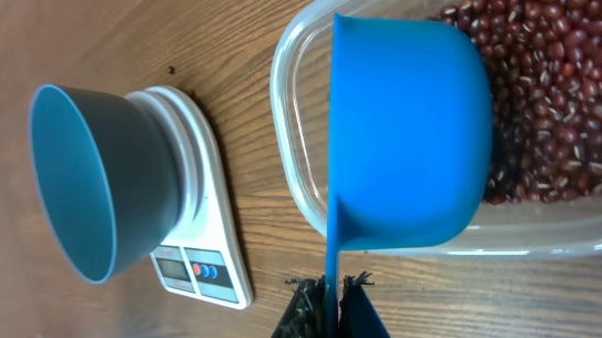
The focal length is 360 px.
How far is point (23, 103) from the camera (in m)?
0.657
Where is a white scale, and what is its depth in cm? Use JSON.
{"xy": [196, 258], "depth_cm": 35.5}
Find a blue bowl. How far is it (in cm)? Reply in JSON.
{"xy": [105, 171], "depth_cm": 24.3}
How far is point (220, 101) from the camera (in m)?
0.320
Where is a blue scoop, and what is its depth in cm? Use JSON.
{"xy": [411, 202], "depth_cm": 9.8}
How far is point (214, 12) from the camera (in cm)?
30.5
